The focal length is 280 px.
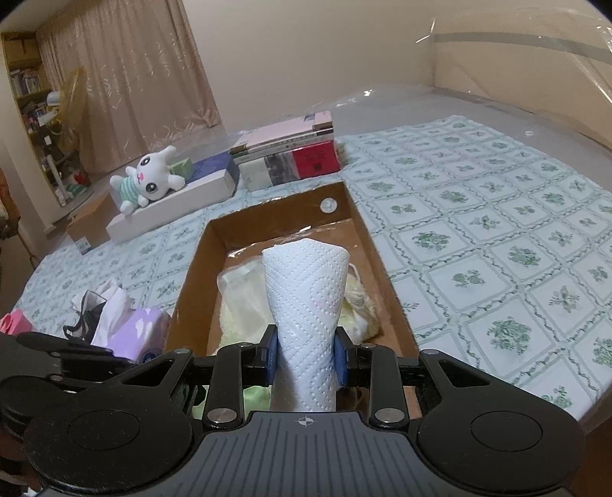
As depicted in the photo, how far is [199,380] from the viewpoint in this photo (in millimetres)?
86

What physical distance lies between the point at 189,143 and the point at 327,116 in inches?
52.73

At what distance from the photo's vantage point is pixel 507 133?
24.21 inches

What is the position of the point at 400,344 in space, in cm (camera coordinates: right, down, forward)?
(8.7, 7.3, 24.5)

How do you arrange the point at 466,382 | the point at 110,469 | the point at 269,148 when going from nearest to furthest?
the point at 110,469
the point at 466,382
the point at 269,148

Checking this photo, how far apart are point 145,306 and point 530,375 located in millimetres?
516

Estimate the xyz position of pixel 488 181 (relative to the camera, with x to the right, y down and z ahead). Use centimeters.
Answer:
(34.6, -15.7, 44.6)

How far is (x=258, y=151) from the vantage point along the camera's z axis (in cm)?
58.7

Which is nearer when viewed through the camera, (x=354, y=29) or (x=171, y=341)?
(x=171, y=341)

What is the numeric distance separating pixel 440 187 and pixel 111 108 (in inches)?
94.47

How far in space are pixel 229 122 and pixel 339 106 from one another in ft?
1.843

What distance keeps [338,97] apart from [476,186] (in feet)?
3.777

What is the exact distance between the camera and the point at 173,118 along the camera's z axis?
182.9cm

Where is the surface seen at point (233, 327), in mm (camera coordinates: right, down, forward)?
(-67, 58, 256)

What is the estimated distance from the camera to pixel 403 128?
2.468 ft

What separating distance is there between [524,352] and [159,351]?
0.377 meters

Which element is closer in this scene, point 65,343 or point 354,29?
point 65,343

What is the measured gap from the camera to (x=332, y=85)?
127.3 centimetres

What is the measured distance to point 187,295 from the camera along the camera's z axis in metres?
0.304

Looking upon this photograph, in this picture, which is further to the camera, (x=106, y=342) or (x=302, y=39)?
(x=302, y=39)

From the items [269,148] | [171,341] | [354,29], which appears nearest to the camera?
[171,341]

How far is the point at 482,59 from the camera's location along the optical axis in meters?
0.857

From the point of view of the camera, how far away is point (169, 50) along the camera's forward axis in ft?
4.905
